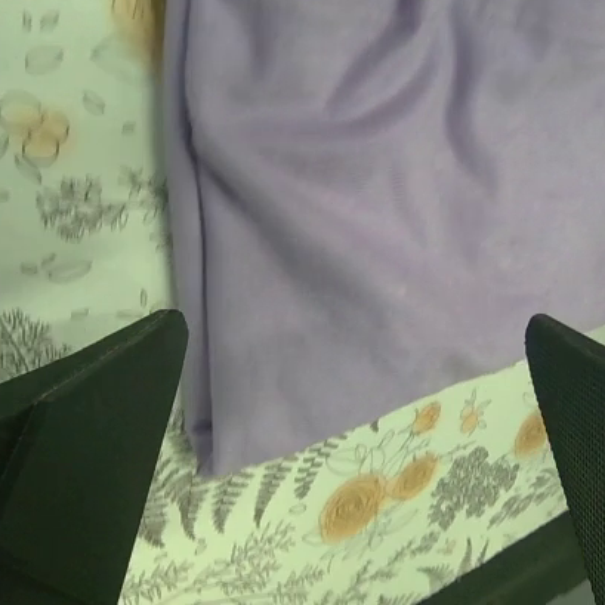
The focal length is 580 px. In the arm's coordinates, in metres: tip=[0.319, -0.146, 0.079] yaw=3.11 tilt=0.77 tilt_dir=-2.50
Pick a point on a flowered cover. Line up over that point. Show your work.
Flowered cover: at (31, 234)
Going straight down, the gripper lands at: (258, 260)
Gap right in the image ≈ -0.060 m
Gap up in the image ≈ 0.019 m
Image right, in the arm's axes = (cos(yaw), sin(yaw)) = (cos(3.11), sin(3.11)) = (-1.000, 0.032)
Image up, in the arm's axes = (-sin(yaw), cos(yaw)) = (-0.032, -1.000)
Move = gap right × image right + gap up × image up = -0.060 × (-1.000, 0.032) + 0.019 × (-0.032, -1.000) = (0.059, -0.021) m
Target = tip + move = (0.319, -0.146) + (0.059, -0.021) = (0.378, -0.167) m
Distance to move = √(0.059² + (-0.021)²) = 0.063 m
Lined up before moving (within 0.02 m)? 0.063 ≥ 0.02, so no
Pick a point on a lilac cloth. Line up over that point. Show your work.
Lilac cloth: at (409, 145)
Going straight down, the gripper lands at: (258, 260)
Gap right in the image ≈ 0.062 m
Gap up in the image ≈ 0.028 m
Image right, in the arm's axes = (cos(yaw), sin(yaw)) = (cos(3.11), sin(3.11)) = (-1.000, 0.032)
Image up, in the arm's axes = (-sin(yaw), cos(yaw)) = (-0.032, -1.000)
Move = gap right × image right + gap up × image up = 0.062 × (-1.000, 0.032) + 0.028 × (-0.032, -1.000) = (-0.063, -0.026) m
Target = tip + move = (0.319, -0.146) + (-0.063, -0.026) = (0.256, -0.172) m
Distance to move = √((-0.063)² + (-0.026)²) = 0.068 m
Lined up before moving (within 0.02 m)? 0.068 ≥ 0.02, so no
